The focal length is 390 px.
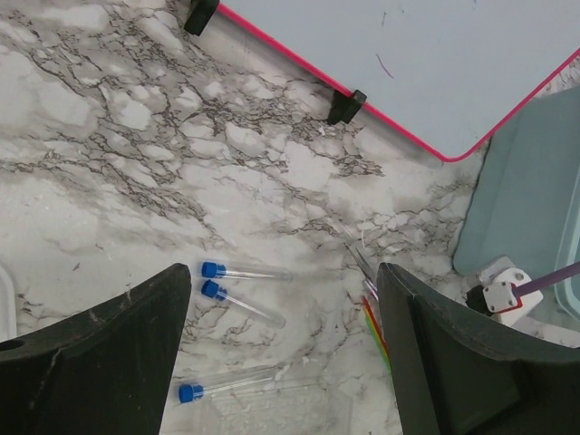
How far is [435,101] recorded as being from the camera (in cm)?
38.0

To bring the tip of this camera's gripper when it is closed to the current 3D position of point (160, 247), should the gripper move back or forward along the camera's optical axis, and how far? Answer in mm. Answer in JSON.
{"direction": "forward", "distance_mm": 158}

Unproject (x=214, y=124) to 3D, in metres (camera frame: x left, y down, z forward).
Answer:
(0.062, -0.077, 0.329)

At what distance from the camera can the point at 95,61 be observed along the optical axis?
0.28m

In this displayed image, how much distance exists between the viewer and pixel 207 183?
0.33 meters

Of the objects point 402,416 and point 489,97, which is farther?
point 489,97

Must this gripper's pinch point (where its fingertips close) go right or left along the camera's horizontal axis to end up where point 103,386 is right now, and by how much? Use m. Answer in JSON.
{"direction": "left", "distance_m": 0.037}

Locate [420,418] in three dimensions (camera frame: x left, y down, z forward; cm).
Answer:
(-3.3, 5.1, 9.7)

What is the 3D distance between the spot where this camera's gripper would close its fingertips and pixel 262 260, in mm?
205

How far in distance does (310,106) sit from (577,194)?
0.28 meters

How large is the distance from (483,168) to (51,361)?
1.802ft

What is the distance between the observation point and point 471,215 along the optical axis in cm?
49.5

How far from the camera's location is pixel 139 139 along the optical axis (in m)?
0.30

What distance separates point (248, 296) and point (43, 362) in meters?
0.28

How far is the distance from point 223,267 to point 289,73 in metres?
0.19

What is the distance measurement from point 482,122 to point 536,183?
10.1 centimetres

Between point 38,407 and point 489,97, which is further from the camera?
point 489,97

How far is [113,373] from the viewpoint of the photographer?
3.39 inches

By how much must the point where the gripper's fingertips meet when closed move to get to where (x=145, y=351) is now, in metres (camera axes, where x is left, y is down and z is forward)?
(0.036, 0.015, -0.045)

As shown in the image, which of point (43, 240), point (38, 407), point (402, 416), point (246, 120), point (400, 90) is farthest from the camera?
point (400, 90)

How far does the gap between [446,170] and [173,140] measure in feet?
1.10

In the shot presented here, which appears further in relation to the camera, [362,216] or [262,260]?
[362,216]

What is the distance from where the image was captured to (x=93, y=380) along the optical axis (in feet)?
0.26

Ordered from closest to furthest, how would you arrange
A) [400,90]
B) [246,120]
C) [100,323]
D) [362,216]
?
[100,323] → [246,120] → [400,90] → [362,216]

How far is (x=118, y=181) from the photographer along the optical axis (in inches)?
11.45

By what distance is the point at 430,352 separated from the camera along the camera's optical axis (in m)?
0.09

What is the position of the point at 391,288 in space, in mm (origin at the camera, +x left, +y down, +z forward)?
(-33, 23, 125)
